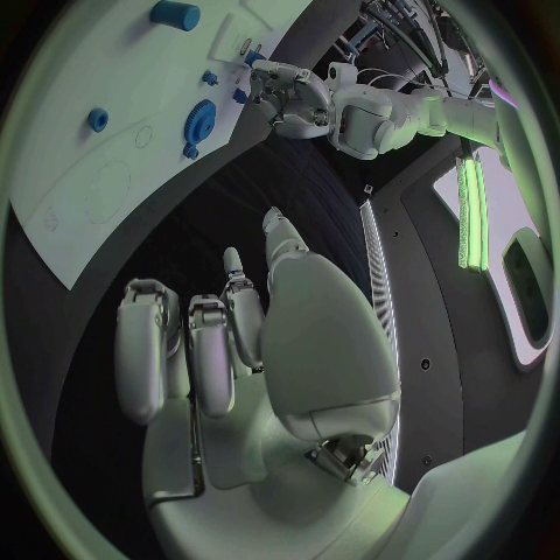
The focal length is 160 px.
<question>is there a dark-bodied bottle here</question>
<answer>no</answer>
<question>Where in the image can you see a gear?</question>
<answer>(200,117)</answer>
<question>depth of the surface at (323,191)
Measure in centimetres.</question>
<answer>Measured from the camera, the surface at (323,191) is 167 cm away.</answer>
